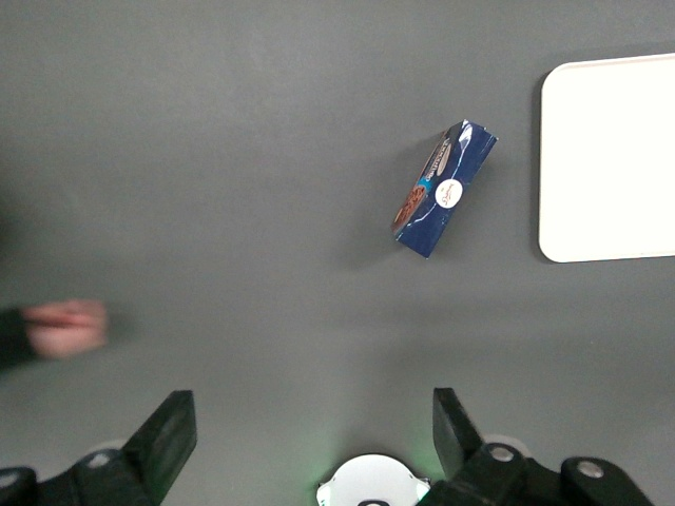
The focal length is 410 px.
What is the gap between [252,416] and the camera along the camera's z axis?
651 millimetres

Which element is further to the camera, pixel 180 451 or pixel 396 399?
pixel 396 399

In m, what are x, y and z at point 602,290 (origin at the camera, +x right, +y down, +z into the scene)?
(0.360, 0.044, 0.558)

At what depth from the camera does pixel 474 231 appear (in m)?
0.54

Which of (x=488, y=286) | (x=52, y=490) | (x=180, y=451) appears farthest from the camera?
(x=488, y=286)

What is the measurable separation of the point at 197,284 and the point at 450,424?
0.52 meters

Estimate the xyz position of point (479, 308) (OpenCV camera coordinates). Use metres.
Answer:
(0.193, 0.069, 0.569)

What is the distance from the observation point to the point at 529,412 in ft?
2.03

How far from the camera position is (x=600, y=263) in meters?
0.54

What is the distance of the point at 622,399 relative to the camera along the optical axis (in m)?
0.61

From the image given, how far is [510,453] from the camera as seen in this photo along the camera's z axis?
0.333ft

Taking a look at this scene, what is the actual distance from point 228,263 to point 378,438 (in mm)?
367

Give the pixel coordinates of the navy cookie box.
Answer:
[444, 190]

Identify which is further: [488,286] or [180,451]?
[488,286]

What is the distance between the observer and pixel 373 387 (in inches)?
24.61

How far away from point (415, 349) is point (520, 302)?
0.529ft

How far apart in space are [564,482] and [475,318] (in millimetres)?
502

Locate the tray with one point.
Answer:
(613, 158)

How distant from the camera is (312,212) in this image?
54.3 cm
